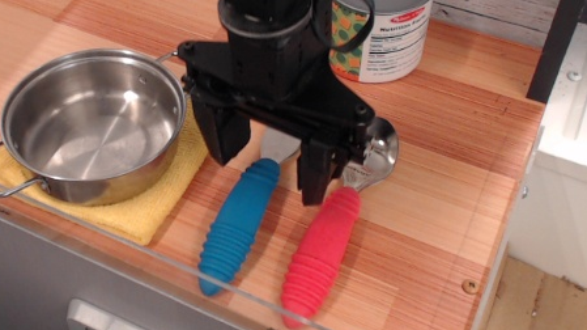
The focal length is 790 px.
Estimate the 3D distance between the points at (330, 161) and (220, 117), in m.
0.06
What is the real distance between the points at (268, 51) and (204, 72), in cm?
6.0
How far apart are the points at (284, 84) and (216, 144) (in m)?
0.07
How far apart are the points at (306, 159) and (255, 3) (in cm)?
8.4
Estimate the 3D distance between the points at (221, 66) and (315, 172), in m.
0.07
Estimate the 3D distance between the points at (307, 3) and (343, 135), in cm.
6.7
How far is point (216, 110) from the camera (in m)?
0.39
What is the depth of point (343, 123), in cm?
36.0
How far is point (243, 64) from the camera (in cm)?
35.5
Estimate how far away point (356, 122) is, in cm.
34.5
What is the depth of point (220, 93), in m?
0.39
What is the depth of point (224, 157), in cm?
41.6
